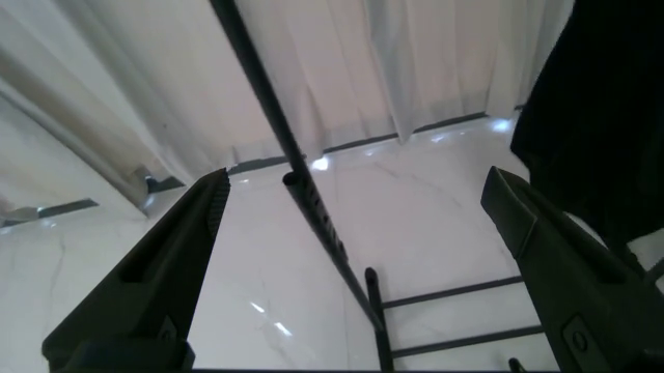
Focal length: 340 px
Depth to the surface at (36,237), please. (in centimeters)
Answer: 170.3 centimeters
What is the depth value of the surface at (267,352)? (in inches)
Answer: 42.3 inches
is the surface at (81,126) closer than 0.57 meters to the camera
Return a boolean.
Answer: false
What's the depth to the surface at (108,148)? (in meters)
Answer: 1.447 meters
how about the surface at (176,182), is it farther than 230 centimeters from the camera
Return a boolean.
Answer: false
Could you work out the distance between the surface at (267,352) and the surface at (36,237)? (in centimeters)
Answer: 147.1 centimeters
